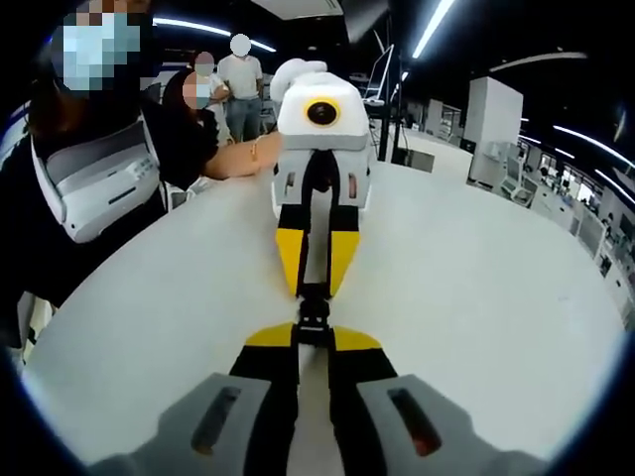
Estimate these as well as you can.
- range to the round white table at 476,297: 158 mm.
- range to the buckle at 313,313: 138 mm.
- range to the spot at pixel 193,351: 110 mm.
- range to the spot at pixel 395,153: 1482 mm.
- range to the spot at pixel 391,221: 270 mm.
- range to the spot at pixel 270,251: 205 mm.
